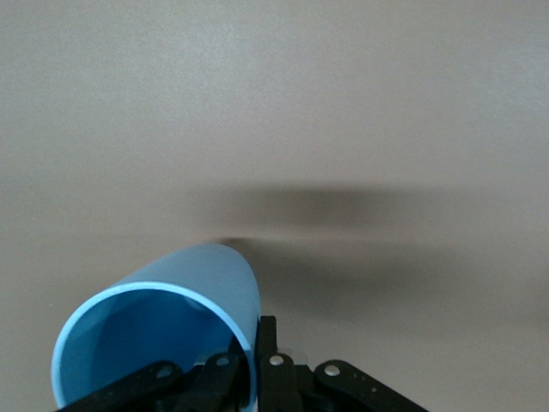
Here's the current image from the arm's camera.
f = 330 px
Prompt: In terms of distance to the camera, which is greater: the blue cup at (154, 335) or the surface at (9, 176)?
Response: The surface at (9, 176)

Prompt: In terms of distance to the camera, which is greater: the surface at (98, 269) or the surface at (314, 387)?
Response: The surface at (98, 269)

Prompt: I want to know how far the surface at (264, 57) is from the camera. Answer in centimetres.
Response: Approx. 21.1cm

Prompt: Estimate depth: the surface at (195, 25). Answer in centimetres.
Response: Approx. 20.6cm

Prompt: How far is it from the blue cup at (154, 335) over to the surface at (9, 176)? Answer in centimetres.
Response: Approx. 15.3cm

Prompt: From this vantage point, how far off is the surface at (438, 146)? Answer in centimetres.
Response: Approx. 22.8cm

